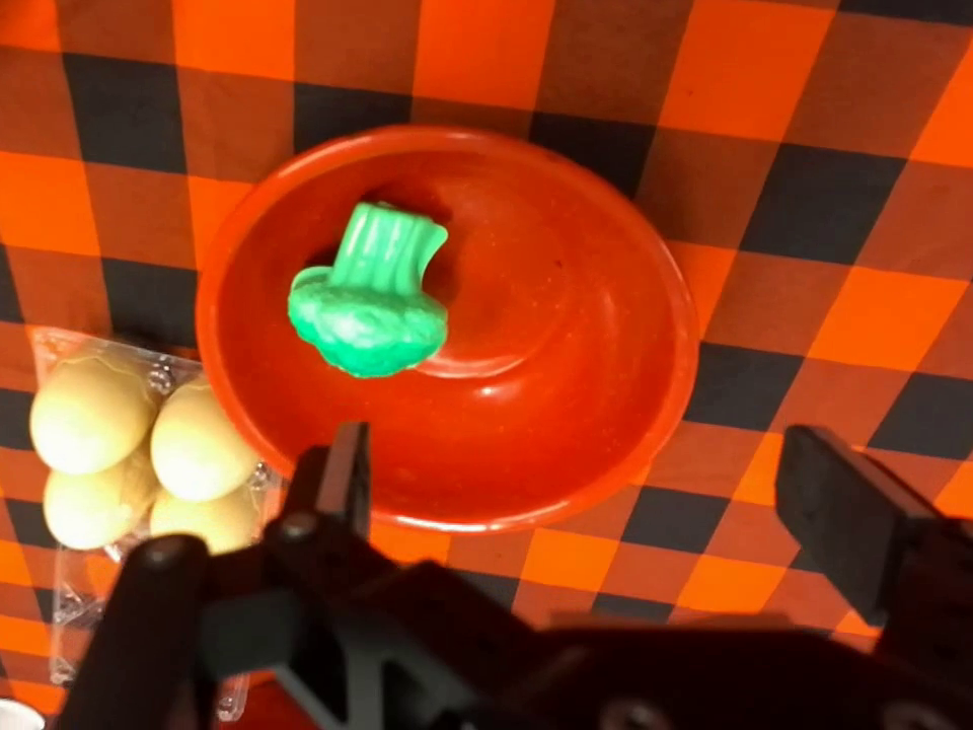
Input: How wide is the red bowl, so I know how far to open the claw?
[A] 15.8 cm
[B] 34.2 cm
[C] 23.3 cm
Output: [A] 15.8 cm
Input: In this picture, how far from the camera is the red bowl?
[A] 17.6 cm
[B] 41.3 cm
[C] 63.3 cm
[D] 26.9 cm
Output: [D] 26.9 cm
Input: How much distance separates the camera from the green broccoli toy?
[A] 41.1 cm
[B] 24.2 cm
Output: [B] 24.2 cm
